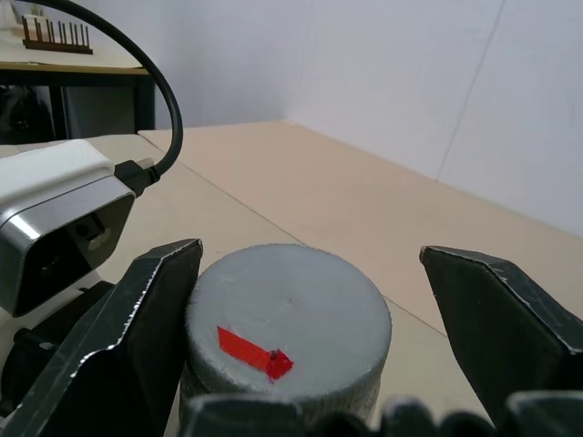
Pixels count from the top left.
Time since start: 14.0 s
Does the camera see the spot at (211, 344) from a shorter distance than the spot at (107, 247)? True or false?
True.
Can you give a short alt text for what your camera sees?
A grey cylinder with a red mark on top sits between two dark gripper fingers above a pale tabletop.
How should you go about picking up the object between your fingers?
Center it, then close evenly around its sides
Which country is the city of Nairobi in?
Kenya
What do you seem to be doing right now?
Grasping a round grey object
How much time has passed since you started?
14.0 s
